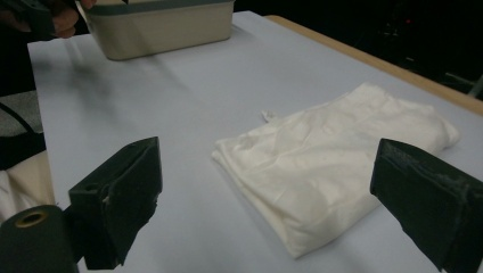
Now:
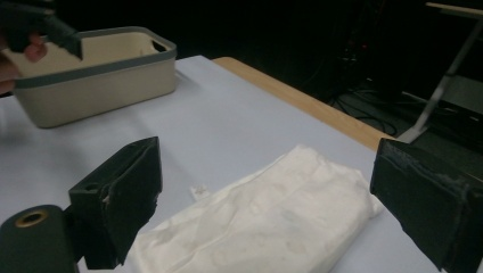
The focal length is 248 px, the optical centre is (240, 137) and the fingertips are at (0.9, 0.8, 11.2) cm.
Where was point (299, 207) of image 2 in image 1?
[372, 131]
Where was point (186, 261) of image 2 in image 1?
[269, 162]
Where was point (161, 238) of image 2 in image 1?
[243, 144]
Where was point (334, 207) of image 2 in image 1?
[409, 132]
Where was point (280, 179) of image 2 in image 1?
[349, 109]
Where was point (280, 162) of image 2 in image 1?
[347, 96]
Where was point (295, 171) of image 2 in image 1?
[363, 104]
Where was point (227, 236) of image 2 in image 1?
[304, 148]
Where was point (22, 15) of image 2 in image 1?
out of view
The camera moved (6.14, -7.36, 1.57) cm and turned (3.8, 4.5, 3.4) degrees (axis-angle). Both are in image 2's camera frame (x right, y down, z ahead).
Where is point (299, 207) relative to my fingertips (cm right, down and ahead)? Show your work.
Match in image 1: (372, 131)
Lens distortion: small
Corrected for the turn = (372, 131) rotated by (-3.8, -4.5, -3.4) degrees = (348, 140)
Disparity in y = 140 − 207 = -67 px
Pixels from centre = 140 − 137 = 3 px
Depth = (focal length × move down − pixels from centre × move ahead) / disparity = (248 × (-7.36) − 3 × 1.57) / (-67) = (-1825.28 − 4.71) / (-67) = -1829.99 / (-67) = 27.3 cm
Right of the camera = (x − centre x) × depth / focal length = (299 − 240) × 27.3 / 248 = 6.5 cm
Down from the camera = (y − centre y) × depth / focal length = (207 − 137) × 27.3 / 248 = 7.7 cm
From the fingertips = (right, down, depth) − fingertips = (6.5, 7.7, 27.3) − (0.9, 0.8, 11.2) = (5.6, 6.9, 16.1) cm
Between the fingers? no
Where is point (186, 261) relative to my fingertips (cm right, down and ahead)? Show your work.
Match in image 1: (269, 162)
Lens distortion: small
Corrected for the turn = (269, 162) rotated by (-3.8, -4.5, -3.4) degrees = (251, 177)
Disparity in y = 177 − 261 = -84 px
Pixels from centre = 177 − 137 = 40 px
Depth = (focal length × move down − pixels from centre × move ahead) / disparity = (248 × (-7.36) − 40 × 1.57) / (-84) = (-1825.28 − 62.8) / (-84) = -1888.08 / (-84) = 22.5 cm
Right of the camera ≈ -5.0 cm
Down from the camera ≈ 11.4 cm
From the fingertips = (right, down, depth) − fingertips = (-5.0, 11.4, 22.5) − (0.9, 0.8, 11.2) = (-5.9, 10.6, 11.3) cm
Between the fingers? no
